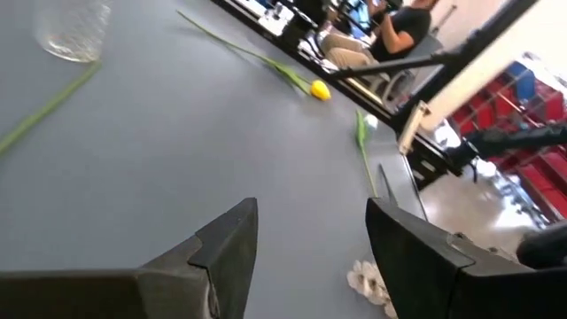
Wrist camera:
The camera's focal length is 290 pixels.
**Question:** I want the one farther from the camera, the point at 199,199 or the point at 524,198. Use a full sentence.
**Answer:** Of the point at 199,199 and the point at 524,198, the more remote from the camera is the point at 524,198.

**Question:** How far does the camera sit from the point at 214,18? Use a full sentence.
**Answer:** The distance between the camera and the point at 214,18 comes out to 595 millimeters.

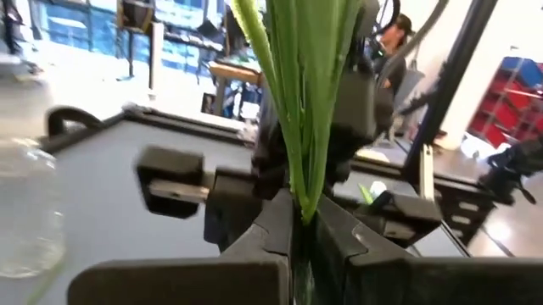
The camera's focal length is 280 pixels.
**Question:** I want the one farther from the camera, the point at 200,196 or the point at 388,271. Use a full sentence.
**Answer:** Of the point at 200,196 and the point at 388,271, the more remote from the camera is the point at 200,196.

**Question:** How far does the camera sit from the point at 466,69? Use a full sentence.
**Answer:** The distance between the camera and the point at 466,69 comes out to 601 millimeters.

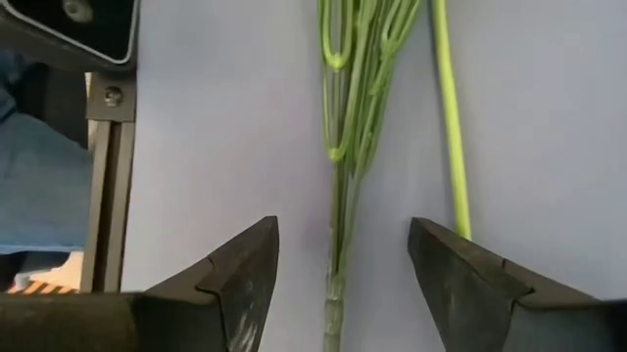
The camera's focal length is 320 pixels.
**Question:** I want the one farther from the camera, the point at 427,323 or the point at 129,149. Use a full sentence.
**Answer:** Of the point at 427,323 and the point at 129,149, the more remote from the camera is the point at 129,149.

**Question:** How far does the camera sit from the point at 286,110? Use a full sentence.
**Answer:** The distance between the camera and the point at 286,110 comes out to 106 millimeters.

